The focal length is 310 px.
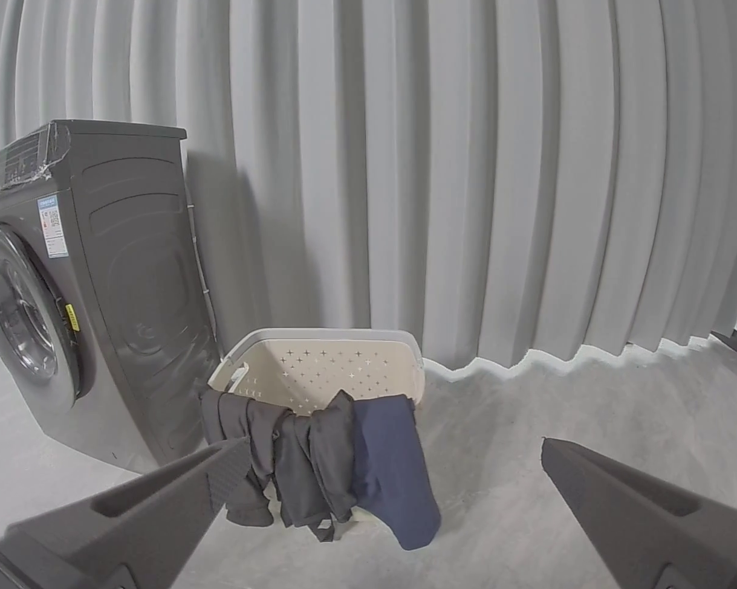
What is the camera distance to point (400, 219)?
34.75 inches

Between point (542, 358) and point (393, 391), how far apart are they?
710mm

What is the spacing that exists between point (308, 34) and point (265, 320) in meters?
0.922

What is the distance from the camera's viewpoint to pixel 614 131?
2.345 ft

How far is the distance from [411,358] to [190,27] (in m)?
1.122

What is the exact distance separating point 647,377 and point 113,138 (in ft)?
5.667

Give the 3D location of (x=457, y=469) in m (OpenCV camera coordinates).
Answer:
(0.217, 0.437, 0.707)

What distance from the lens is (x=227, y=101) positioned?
843 mm

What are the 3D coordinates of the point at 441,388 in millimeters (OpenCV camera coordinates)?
(239, 314, 1012)

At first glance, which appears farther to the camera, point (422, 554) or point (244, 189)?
point (244, 189)

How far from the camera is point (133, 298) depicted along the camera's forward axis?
1.949ft

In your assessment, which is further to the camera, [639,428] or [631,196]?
[631,196]

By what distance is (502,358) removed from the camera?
1049 millimetres

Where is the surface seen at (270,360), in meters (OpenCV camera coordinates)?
(-0.229, 0.156, 0.717)

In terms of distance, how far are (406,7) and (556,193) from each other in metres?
0.726

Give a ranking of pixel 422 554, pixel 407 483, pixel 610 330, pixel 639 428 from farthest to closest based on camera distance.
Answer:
pixel 610 330, pixel 639 428, pixel 422 554, pixel 407 483

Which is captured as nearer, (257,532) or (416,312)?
(257,532)

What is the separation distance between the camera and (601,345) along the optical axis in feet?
3.404

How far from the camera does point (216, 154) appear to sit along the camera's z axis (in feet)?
2.883

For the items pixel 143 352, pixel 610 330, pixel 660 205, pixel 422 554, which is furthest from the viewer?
pixel 610 330

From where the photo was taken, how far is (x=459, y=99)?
761mm

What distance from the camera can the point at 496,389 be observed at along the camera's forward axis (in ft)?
3.205

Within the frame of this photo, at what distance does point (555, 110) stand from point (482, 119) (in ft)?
0.817
